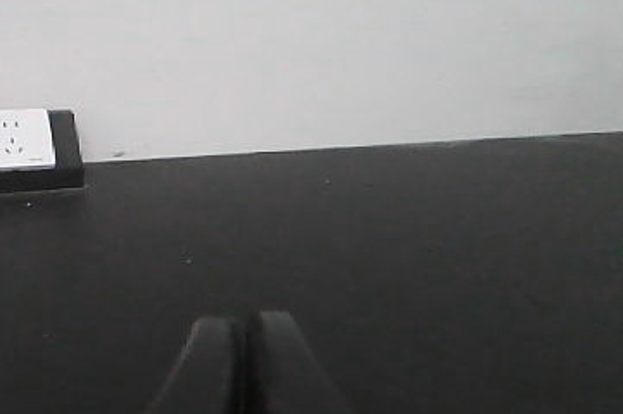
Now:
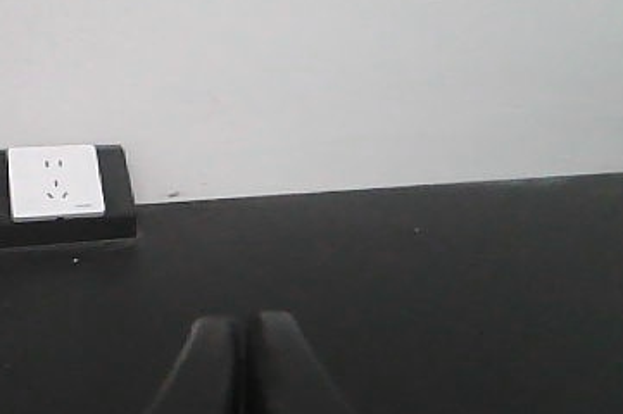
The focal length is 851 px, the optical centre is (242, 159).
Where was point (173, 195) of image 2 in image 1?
[118, 155]
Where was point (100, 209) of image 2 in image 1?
[51, 162]
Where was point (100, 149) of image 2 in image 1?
[53, 113]
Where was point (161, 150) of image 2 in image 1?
[107, 115]
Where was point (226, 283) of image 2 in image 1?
[159, 221]
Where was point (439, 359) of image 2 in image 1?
[329, 274]
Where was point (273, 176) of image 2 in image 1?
[209, 139]
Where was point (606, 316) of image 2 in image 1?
[477, 244]
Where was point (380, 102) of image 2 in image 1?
[303, 73]
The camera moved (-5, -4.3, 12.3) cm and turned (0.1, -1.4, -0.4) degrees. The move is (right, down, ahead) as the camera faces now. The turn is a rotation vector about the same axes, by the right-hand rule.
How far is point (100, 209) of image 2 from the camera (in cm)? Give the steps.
Match in image 1: (51, 162)
Lens distortion: small
With the camera's turn undone = (51, 162) rotated by (-0.1, 1.4, 0.4) degrees = (73, 162)
Shift in y = 162 - 209 = -47 px
Pixels from centre = 162 - 159 = 3 px
Depth = (focal length * move down - pixels from centre * move ahead) / shift = (851 * (-4.3) - 3 * 12.3) / (-47) = (-3659.3 - 36.9) / (-47) = -3696.2 / (-47) = 78.6 cm
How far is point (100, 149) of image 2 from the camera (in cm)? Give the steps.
Match in image 1: (53, 113)
Lens distortion: small
With the camera's turn undone = (53, 113) rotated by (-0.1, 1.4, 0.4) degrees = (75, 113)
Shift in y = 113 - 149 = -36 px
Pixels from centre = 113 - 159 = -46 px
Depth = (focal length * move down - pixels from centre * move ahead) / shift = (851 * (-4.3) - (-46) * 12.3) / (-36) = (-3659.3 - (-565.8)) / (-36) = -3093.5 / (-36) = 85.9 cm
